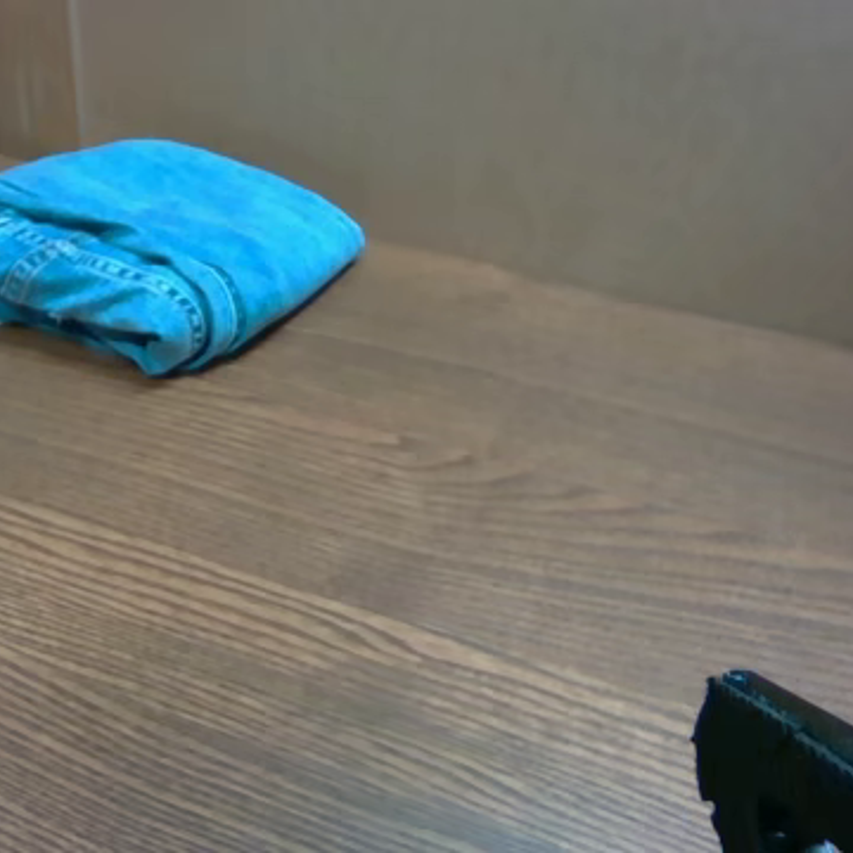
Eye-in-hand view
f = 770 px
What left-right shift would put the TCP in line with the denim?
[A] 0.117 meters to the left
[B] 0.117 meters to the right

A

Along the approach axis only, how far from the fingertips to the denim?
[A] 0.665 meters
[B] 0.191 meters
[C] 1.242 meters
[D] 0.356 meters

D

